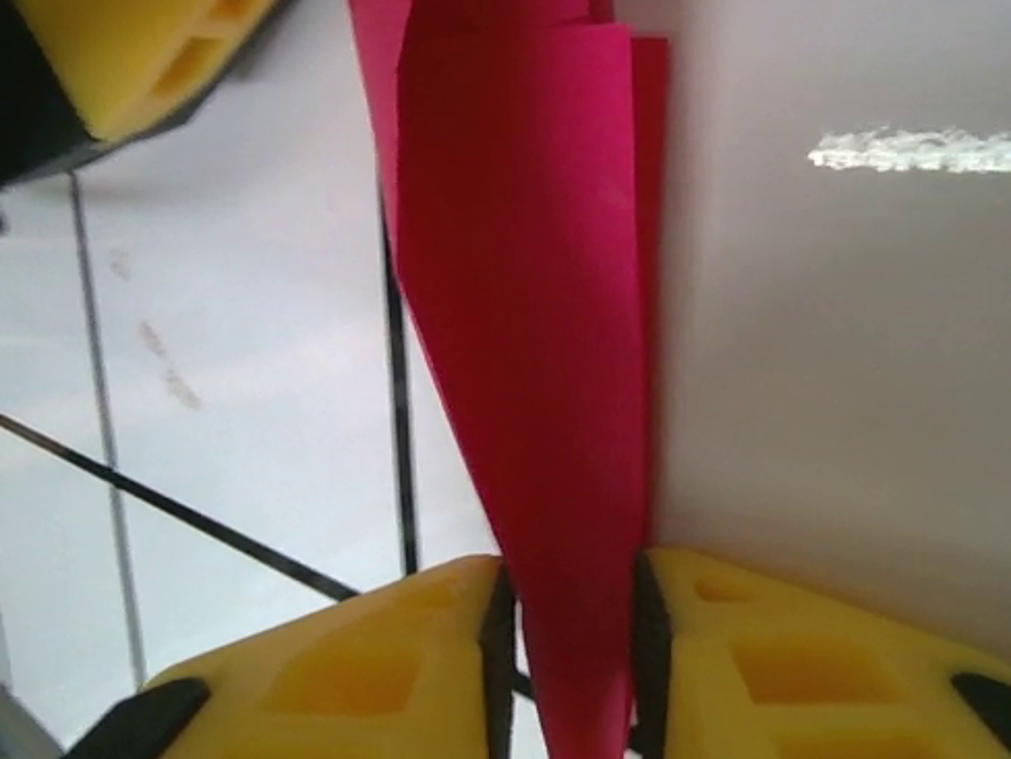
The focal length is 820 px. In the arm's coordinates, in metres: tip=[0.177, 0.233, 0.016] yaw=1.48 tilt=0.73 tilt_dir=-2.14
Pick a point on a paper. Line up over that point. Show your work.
Paper: at (516, 241)
Spot straight below the gripper: (574, 593)
Error right in the picture ~ -0.005 m
Error up in the picture ~ 0.040 m
Picture right, in the arm's axes = (cos(yaw), sin(yaw)) = (cos(1.48), sin(1.48)) = (0.091, 0.996)
Picture up, in the arm's axes = (-sin(yaw), cos(yaw)) = (-0.996, 0.091)
Move = error right * picture right + error up * picture up = -0.005 * (0.091, 0.996) + 0.040 * (-0.996, 0.091) = (-0.040, -0.001) m
Target = tip + move = (0.177, 0.233) + (-0.040, -0.001) = (0.137, 0.232) m
Length of the move = sqrt((-0.040)**2 + (-0.001)**2) = 0.040 m
Lined up already (within 0.02 m)? 0.040 >= 0.02, so no
